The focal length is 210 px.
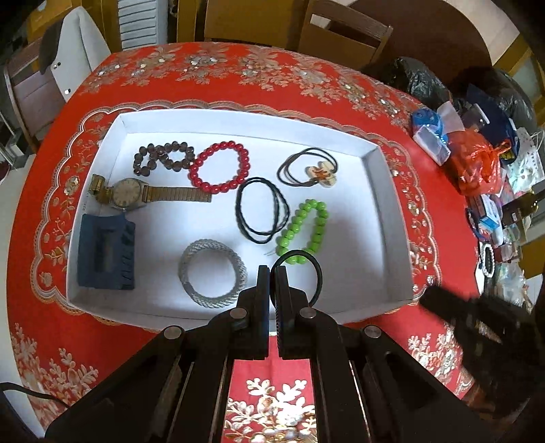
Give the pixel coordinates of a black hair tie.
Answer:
(314,269)

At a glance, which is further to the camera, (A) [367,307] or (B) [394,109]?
(B) [394,109]

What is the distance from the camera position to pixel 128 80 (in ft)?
0.771

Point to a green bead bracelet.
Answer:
[302,232]

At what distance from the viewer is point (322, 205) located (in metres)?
0.216

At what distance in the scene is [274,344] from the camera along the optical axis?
167 millimetres

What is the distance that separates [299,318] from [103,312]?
15.9 cm

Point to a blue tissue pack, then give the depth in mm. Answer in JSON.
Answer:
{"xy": [429, 133], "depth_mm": 324}

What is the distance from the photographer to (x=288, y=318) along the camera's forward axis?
0.079 m

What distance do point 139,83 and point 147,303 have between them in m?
0.328

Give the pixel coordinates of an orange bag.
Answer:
(477,163)

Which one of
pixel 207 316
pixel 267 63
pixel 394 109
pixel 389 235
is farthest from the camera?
pixel 394 109

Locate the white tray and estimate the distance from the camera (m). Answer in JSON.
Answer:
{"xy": [388, 211], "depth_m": 0.234}

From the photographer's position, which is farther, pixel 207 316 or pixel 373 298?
pixel 373 298

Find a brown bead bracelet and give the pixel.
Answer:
(163, 158)

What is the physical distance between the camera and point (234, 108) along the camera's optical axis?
25.2 cm

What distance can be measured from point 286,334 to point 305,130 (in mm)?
225

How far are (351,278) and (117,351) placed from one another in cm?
24.6

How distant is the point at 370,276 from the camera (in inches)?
8.37

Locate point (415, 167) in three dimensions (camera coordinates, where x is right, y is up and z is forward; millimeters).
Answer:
(274, 104, 318)

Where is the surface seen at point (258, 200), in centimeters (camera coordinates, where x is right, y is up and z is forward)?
(-1.2, 2.3, 20.7)

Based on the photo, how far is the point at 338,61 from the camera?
639 millimetres

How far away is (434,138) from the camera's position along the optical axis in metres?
0.323
